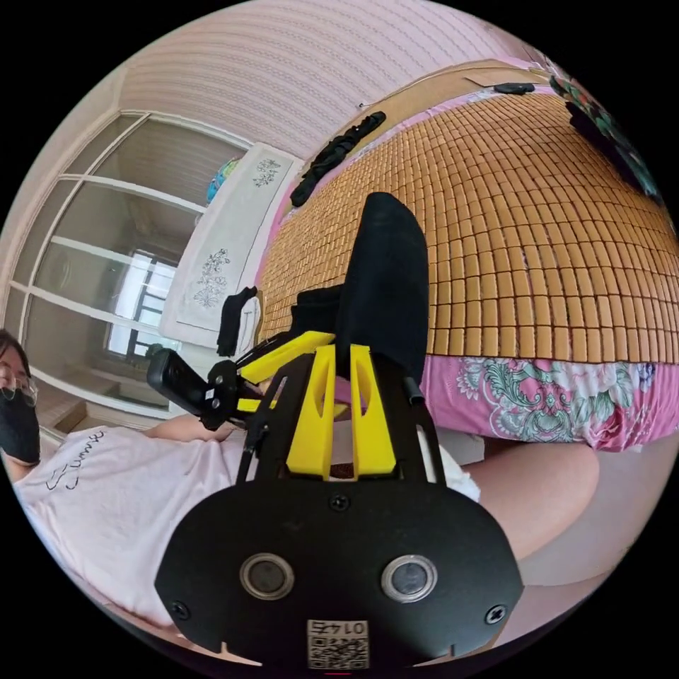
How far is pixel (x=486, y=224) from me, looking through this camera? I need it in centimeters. ~20.3 cm
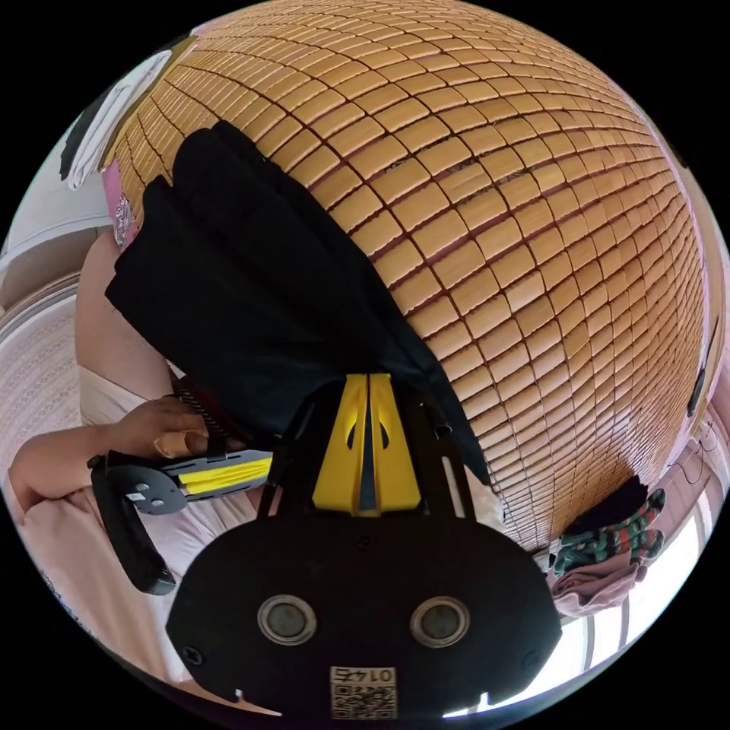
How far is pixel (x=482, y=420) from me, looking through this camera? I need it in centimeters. ~16.9 cm
